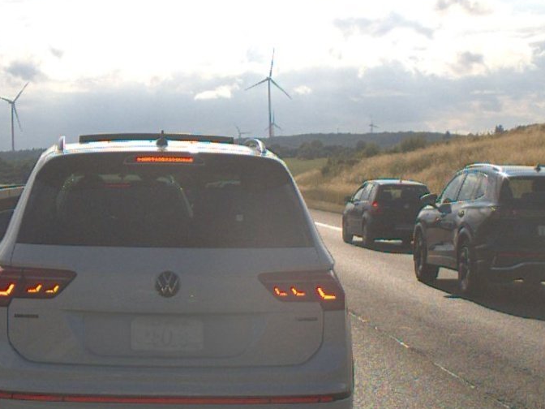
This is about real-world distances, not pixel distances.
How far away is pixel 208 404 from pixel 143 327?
429mm

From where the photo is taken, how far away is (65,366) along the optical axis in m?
5.52

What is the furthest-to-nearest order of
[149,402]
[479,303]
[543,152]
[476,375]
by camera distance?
[543,152], [479,303], [476,375], [149,402]

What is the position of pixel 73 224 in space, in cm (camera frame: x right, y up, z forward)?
(-86, -8, 558)

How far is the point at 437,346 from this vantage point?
12.0 metres

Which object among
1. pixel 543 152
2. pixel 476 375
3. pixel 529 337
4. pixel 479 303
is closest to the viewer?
pixel 476 375

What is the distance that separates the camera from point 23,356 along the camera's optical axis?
5535 mm

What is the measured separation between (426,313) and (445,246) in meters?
1.75

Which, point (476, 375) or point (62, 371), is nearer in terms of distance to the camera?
point (62, 371)

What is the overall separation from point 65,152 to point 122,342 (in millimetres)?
973

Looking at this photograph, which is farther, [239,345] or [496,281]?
[496,281]

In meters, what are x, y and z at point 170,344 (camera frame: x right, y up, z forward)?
(-0.44, -0.58, 5.65)

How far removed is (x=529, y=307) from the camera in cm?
1578

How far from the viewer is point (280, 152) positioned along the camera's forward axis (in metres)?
5.60

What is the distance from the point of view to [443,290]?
58.8ft

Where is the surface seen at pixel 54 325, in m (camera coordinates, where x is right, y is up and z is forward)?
(-0.93, -0.50, 5.54)

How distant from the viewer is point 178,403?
548 centimetres

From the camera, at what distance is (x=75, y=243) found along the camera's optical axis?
5.48 meters

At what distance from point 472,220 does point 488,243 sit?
45 centimetres

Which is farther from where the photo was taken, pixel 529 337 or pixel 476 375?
pixel 529 337

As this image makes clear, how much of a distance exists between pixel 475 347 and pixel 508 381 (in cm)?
189

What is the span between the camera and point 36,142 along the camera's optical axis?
546 centimetres

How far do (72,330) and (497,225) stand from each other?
452 inches
